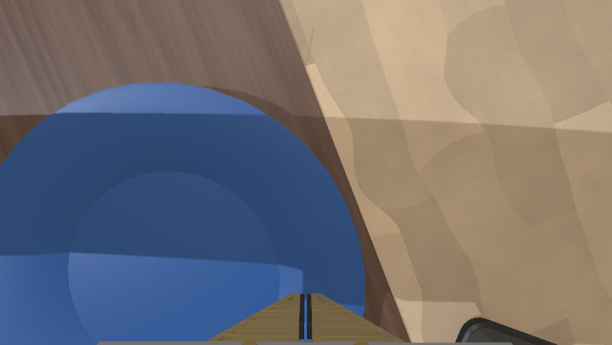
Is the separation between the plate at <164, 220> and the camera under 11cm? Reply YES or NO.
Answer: NO.
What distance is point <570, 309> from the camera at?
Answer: About 17.5cm.
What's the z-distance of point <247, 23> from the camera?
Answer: About 17.0cm.
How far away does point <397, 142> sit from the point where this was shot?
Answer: About 17.2cm.
